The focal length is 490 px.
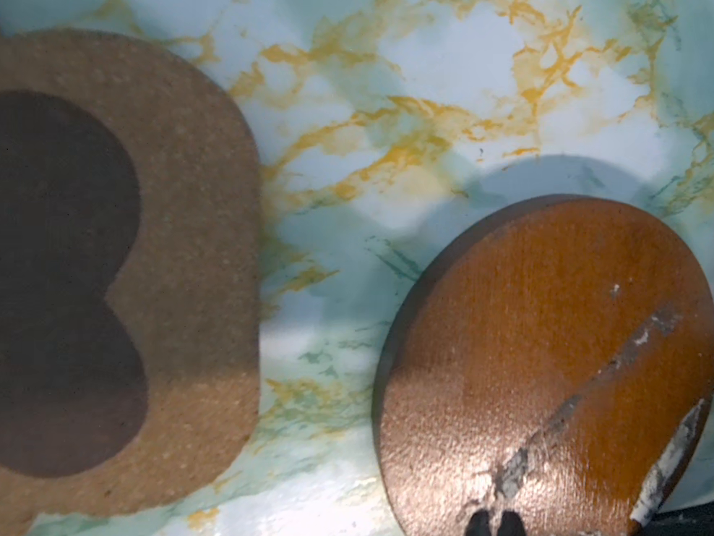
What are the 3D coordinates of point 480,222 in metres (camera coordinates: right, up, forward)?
(0.032, 0.011, 0.122)

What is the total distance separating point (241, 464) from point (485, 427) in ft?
0.196

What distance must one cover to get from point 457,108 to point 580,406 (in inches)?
3.24

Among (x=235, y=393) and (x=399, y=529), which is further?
(x=399, y=529)

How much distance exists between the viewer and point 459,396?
119mm

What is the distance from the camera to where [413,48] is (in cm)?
11.2

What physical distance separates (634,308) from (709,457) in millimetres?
83

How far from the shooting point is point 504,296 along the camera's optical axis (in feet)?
0.378

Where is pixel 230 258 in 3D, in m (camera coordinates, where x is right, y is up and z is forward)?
(-0.024, 0.002, 0.112)

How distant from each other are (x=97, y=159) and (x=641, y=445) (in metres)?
0.151

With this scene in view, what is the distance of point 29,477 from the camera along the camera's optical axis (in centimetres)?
11.7

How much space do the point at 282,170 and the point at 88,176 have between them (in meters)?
0.034

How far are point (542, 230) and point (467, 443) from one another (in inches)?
2.14

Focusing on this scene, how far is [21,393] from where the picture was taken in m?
0.113

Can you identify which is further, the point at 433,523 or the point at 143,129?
the point at 433,523

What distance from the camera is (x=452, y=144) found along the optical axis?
11.8 centimetres

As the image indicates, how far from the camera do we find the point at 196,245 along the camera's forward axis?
11.1 cm

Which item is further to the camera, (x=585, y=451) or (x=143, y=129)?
(x=585, y=451)

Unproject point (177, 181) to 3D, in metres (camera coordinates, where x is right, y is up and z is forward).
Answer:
(-0.033, 0.016, 0.108)

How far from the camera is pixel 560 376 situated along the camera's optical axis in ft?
0.401

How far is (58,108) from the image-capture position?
0.104 meters
